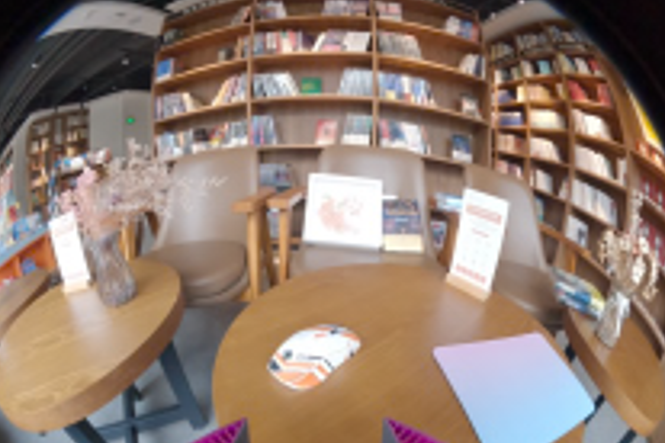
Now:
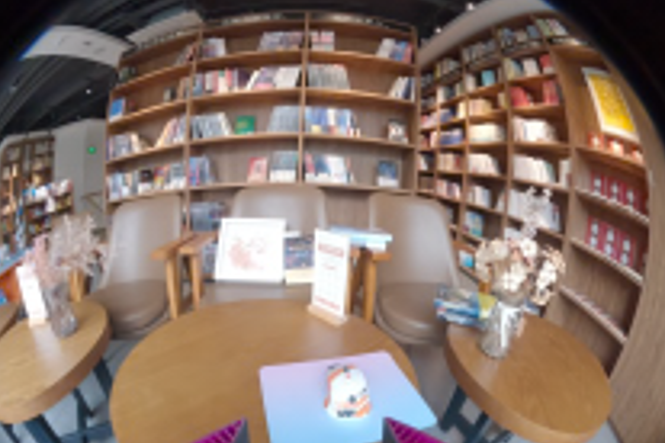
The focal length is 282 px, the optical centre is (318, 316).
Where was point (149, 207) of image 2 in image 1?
[218, 158]
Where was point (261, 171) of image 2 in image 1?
[330, 135]
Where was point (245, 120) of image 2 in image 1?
[311, 82]
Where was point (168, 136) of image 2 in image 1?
[226, 95]
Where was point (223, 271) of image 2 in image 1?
[312, 232]
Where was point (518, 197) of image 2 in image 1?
[581, 187]
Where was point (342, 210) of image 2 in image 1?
hidden
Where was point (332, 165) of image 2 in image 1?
[408, 133]
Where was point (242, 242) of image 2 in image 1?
[334, 201]
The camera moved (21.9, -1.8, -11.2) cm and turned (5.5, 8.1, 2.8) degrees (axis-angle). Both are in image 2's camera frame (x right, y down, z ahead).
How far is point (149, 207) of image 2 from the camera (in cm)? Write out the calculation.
Match in image 1: (218, 158)
Lens distortion: too large to triangulate
Depth ≈ 112.0 cm
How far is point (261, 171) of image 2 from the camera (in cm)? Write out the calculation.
Match in image 1: (330, 135)
Lens distortion: too large to triangulate
Depth ≈ 198.7 cm
